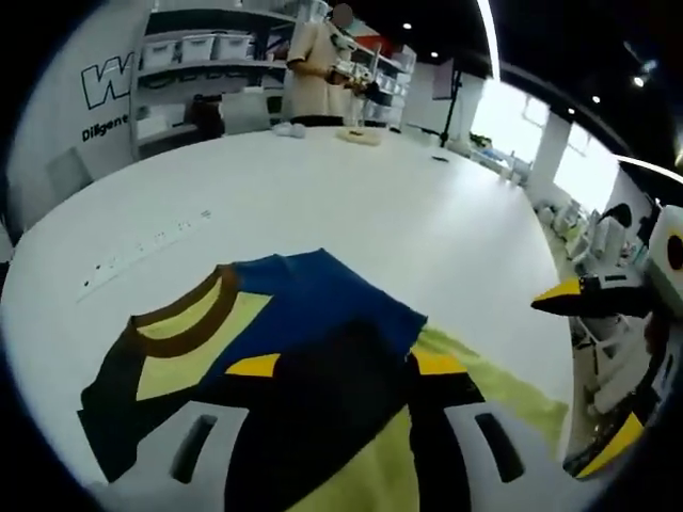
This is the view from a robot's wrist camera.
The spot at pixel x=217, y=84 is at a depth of 1608 mm.
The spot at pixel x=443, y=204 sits 487 mm from the camera.
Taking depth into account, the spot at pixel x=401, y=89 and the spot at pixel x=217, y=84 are 3434 mm apart.
